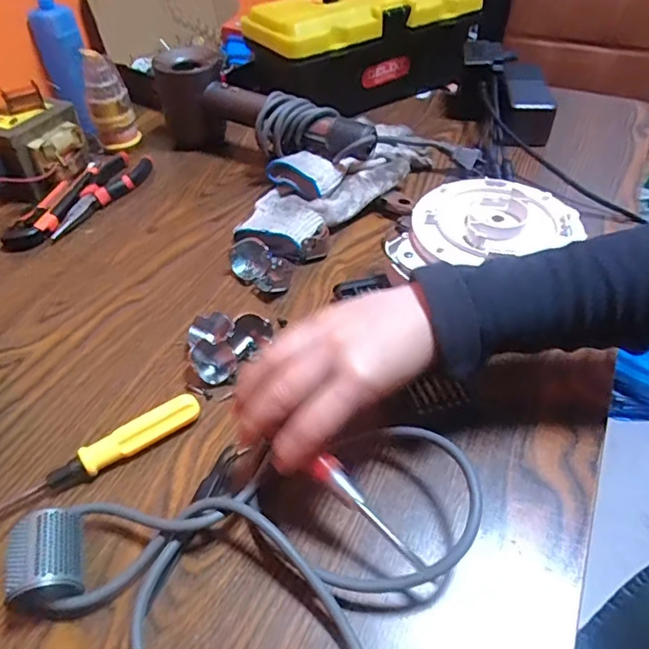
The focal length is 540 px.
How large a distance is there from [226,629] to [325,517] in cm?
8.4

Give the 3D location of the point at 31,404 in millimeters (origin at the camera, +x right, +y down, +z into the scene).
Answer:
(-218, 60, 399)

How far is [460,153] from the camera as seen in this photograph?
1.961 ft

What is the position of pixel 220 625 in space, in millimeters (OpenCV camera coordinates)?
(-57, 164, 293)

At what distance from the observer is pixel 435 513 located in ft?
1.113

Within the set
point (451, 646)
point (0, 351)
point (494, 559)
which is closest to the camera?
point (451, 646)

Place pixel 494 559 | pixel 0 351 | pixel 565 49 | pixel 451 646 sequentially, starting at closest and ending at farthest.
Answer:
pixel 451 646, pixel 494 559, pixel 0 351, pixel 565 49

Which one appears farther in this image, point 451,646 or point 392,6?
point 392,6

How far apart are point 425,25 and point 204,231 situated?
0.388 m

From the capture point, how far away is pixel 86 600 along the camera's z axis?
29.5cm

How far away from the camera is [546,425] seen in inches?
14.80

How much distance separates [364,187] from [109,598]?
41.7cm

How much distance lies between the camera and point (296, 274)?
0.497m

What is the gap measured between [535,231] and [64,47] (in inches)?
21.74

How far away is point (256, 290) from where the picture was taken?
0.479 m

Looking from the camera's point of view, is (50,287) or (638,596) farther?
(638,596)

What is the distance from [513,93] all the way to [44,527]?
66.8 cm

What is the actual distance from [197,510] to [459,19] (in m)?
0.658

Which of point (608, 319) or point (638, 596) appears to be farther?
point (638, 596)

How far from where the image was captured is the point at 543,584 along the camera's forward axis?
321 mm

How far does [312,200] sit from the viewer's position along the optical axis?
0.539 m

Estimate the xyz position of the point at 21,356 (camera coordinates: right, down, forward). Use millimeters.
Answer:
(-244, 26, 433)

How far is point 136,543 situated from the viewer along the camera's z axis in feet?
1.068
